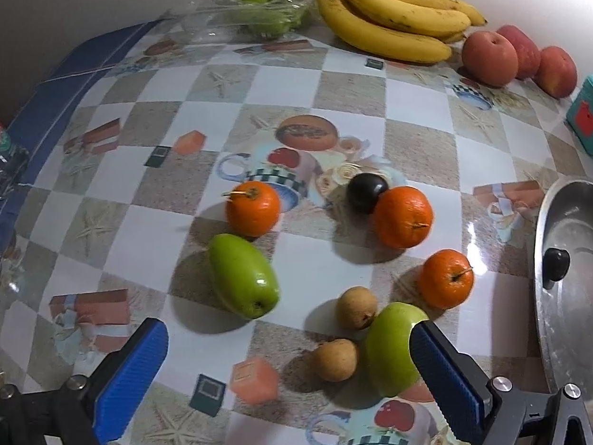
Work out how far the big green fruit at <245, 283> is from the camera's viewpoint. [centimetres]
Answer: Depth: 15.6 centimetres.
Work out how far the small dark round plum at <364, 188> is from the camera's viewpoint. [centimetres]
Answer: Depth: 18.7 centimetres.
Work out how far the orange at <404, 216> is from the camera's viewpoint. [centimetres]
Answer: Depth: 16.2 centimetres.
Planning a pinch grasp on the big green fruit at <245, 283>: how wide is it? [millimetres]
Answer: I'd put it at 34 millimetres.
